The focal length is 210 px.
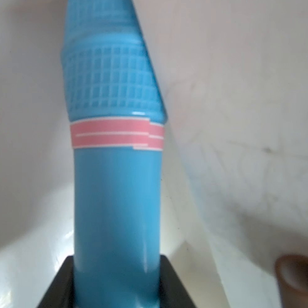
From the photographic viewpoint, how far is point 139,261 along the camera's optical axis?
6.8cm

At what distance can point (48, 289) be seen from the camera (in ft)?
0.223

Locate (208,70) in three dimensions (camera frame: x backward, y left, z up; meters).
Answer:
(-0.060, -0.014, 0.021)

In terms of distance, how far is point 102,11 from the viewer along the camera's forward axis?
0.061 meters

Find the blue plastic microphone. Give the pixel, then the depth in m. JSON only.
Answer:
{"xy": [116, 190], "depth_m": 0.065}

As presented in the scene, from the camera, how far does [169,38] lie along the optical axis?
6.1 cm

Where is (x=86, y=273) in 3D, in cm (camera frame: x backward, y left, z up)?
(-6.6, 2.2, -3.6)

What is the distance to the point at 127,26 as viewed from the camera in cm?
6.2

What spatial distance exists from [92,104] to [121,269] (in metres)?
0.049

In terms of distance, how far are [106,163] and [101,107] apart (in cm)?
1.6

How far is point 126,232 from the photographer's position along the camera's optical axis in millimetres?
67

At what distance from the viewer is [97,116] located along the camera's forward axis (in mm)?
64

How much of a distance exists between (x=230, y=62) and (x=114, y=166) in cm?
4.1

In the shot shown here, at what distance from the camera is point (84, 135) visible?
66mm

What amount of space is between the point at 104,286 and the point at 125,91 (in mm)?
57
